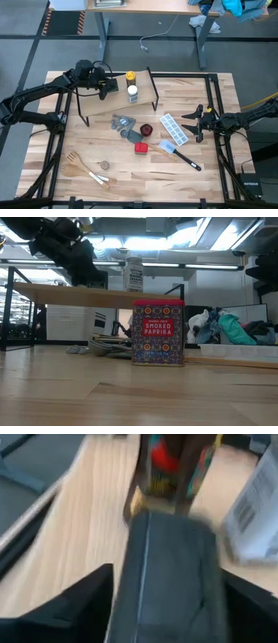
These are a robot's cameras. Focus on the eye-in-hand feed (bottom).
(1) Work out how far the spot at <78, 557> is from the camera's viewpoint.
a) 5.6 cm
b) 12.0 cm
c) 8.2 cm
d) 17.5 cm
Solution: d) 17.5 cm
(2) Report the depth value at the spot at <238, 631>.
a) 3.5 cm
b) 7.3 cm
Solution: b) 7.3 cm
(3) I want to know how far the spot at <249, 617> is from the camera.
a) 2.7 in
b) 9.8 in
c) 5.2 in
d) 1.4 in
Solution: a) 2.7 in
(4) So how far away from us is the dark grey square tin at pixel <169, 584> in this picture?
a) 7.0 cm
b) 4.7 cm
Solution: a) 7.0 cm
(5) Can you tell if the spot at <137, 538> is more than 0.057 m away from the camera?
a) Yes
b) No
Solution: a) Yes
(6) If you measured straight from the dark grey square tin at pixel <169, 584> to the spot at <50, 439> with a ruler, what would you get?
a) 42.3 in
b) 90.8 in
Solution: b) 90.8 in
